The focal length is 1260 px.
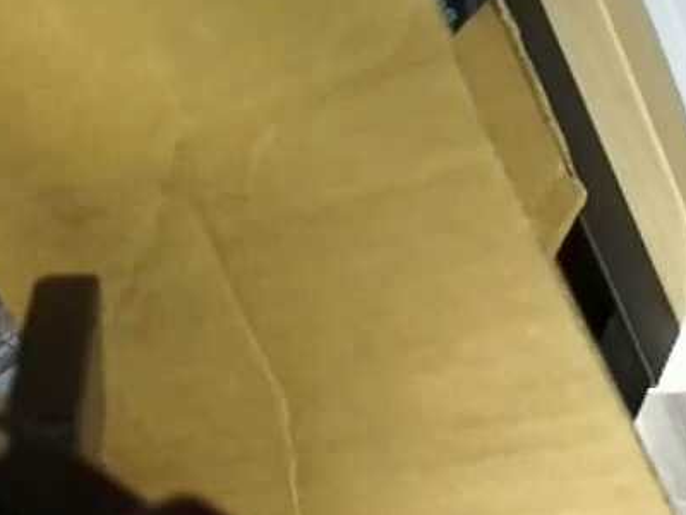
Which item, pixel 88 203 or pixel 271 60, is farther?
pixel 88 203

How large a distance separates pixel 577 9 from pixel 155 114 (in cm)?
28.5

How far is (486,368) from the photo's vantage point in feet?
0.689

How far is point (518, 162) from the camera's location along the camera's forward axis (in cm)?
42.2

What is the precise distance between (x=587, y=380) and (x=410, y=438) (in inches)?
1.34

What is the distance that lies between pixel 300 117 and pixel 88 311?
65 mm

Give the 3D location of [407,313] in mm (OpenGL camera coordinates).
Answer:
(10, -9, -209)

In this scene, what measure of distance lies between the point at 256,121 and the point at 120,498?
0.341 feet

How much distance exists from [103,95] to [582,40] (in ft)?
0.953

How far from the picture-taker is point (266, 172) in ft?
0.669

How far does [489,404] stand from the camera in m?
0.214

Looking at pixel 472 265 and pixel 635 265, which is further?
pixel 635 265

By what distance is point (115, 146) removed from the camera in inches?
8.31

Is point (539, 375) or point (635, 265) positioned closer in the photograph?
point (539, 375)

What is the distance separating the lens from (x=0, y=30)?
0.206 m

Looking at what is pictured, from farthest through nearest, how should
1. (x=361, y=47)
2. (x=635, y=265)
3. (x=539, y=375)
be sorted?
(x=635, y=265), (x=539, y=375), (x=361, y=47)

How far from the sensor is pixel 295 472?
235 millimetres

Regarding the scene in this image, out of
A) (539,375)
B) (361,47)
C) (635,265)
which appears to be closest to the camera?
(361,47)

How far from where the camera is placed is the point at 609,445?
210 mm

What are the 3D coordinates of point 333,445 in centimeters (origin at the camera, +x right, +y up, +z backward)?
(-0.2, -3.4, -22.9)

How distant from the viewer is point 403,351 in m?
0.213

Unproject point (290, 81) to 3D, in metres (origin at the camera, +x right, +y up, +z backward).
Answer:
(-0.008, 0.027, -0.194)
